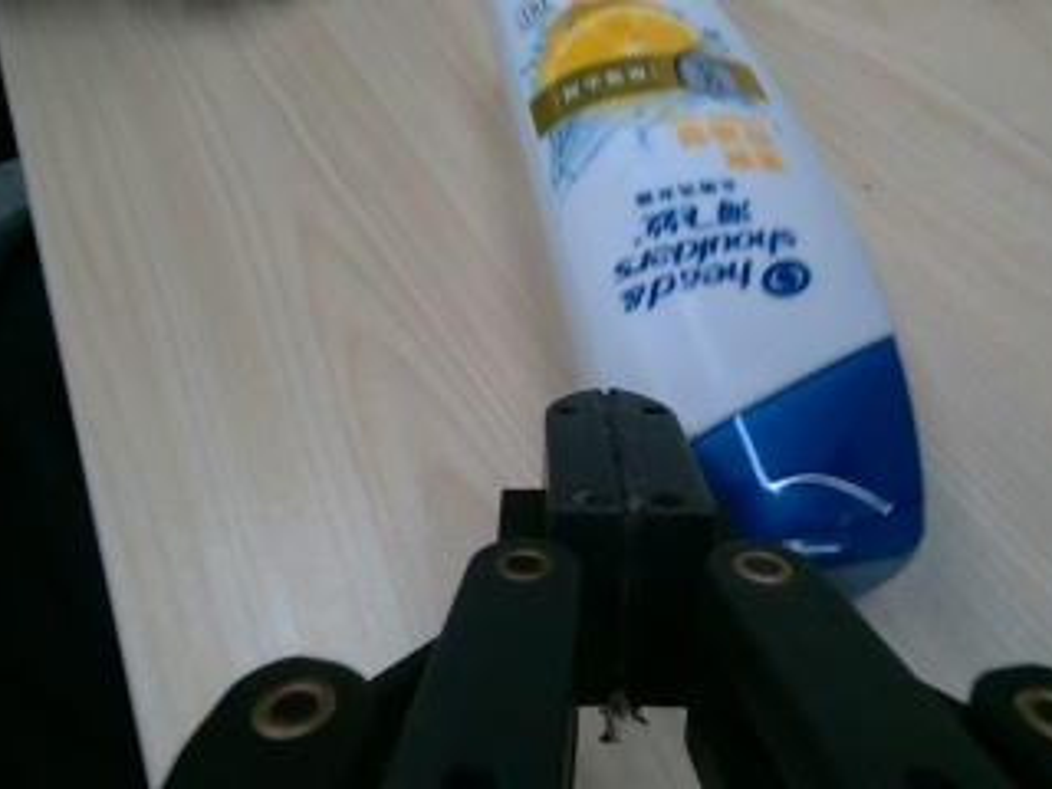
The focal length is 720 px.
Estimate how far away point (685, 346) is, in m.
0.122
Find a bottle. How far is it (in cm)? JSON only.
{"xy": [724, 304], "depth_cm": 12.3}
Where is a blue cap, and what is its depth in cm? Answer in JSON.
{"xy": [810, 461], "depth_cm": 11.0}
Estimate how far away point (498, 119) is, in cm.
20.5
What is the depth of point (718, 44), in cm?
16.2
